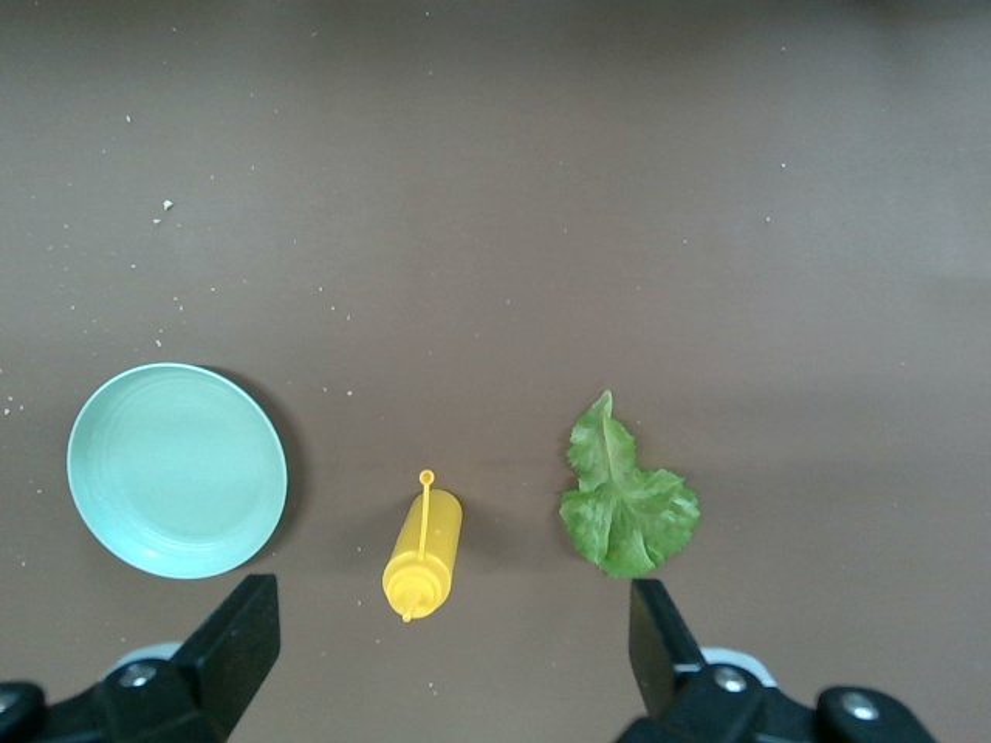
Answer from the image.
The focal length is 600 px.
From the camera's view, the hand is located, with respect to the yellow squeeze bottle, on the right.
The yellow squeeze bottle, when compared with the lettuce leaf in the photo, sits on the left.
